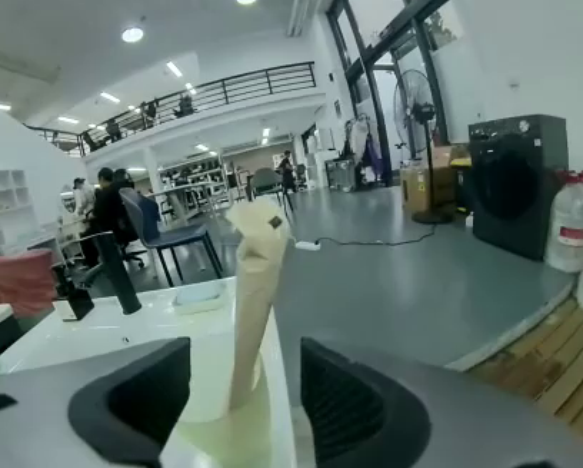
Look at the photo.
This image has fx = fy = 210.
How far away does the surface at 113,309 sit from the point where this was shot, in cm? It's 36.9 cm away.
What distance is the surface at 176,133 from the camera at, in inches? Somewhere near 195.1 in.
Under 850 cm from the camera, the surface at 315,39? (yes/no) Yes.
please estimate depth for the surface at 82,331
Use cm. Looks like 30.1 cm.
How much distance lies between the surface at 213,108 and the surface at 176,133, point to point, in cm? Just about 122.9 cm.
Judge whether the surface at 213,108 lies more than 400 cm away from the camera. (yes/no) Yes.
